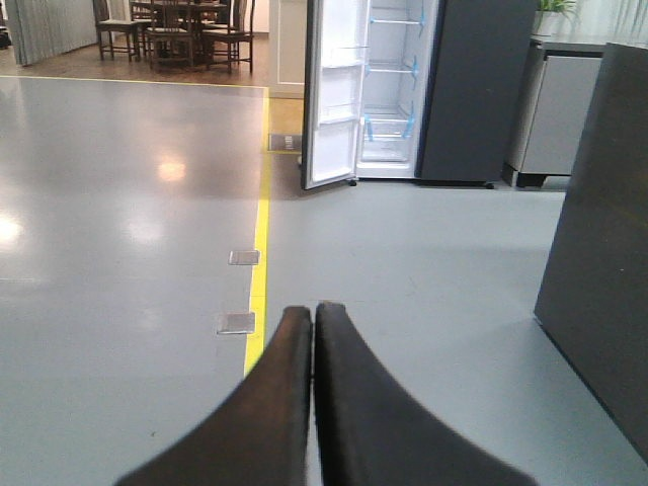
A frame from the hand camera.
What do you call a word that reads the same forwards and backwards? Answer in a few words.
A palindrome.
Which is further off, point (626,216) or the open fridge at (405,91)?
The open fridge at (405,91)
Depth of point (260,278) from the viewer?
About 1.88 metres
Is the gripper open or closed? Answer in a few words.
It looks closed.
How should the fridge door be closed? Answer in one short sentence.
Push it gently until it seals, making sure nothing is in the way.
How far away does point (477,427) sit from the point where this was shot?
About 1.27 metres
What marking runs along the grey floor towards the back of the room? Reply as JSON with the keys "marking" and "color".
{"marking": "line", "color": "yellow"}
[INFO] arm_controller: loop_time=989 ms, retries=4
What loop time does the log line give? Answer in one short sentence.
The loop time is 989 ms.
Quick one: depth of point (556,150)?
About 2.84 metres
